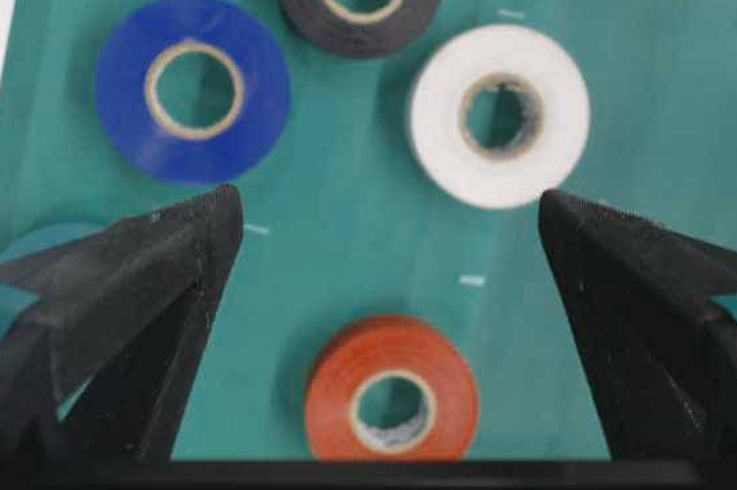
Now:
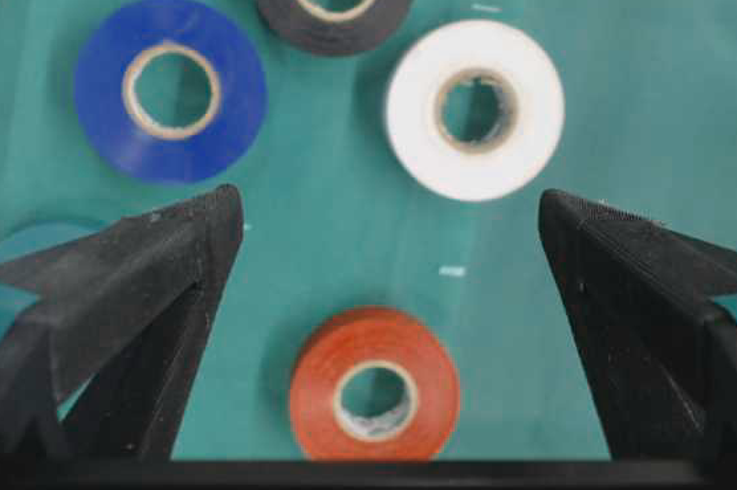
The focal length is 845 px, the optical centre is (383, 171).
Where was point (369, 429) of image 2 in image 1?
[385, 441]
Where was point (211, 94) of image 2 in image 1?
[234, 94]
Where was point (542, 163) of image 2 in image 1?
[565, 172]
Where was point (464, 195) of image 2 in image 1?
[486, 203]
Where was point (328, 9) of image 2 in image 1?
[353, 11]
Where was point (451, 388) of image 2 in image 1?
[470, 400]
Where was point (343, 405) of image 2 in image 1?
[360, 416]
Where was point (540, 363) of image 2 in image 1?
[559, 376]
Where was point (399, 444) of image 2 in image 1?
[415, 455]
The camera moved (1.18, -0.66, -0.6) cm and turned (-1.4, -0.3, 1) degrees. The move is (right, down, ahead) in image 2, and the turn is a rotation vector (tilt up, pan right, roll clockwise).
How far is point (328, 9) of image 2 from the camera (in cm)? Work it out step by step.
Same point in image 1: (353, 11)
Lens distortion: small
Without the rotation = (353, 11) rotated by (1.4, 0.3, -1) degrees = (354, -10)
Parallax in x = 354 − 328 = 26 px
Pixels from centre = 354 − 383 = -29 px
Depth = (focal length × move right − pixels from centre × move ahead) / parallax = (845 × 1.18 − (-29) × (-0.6)) / 26 = (997.1 − 17.4) / 26 = 979.7 / 26 = 37.7 cm
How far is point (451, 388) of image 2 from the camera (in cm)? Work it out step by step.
Same point in image 1: (470, 400)
Lens distortion: small
Without the rotation = (470, 400) rotated by (1.4, 0.3, -1) degrees = (478, 377)
Parallax in x = 478 − 451 = 27 px
Pixels from centre = 478 − 383 = 95 px
Depth = (focal length × move right − pixels from centre × move ahead) / parallax = (845 × 1.18 − 95 × (-0.6)) / 27 = (997.1 − (-57)) / 27 = 1054.1 / 27 = 39.0 cm
